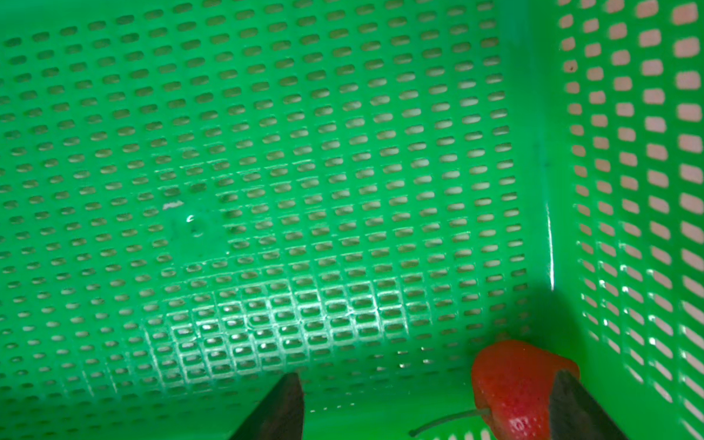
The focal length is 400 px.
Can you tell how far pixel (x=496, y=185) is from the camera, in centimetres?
16.3 cm
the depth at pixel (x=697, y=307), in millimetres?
104 mm
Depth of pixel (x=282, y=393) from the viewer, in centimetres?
9.6 cm
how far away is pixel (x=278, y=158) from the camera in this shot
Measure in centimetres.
17.7 cm
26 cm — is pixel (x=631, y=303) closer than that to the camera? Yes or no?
yes
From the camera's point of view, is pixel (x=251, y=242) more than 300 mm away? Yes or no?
no
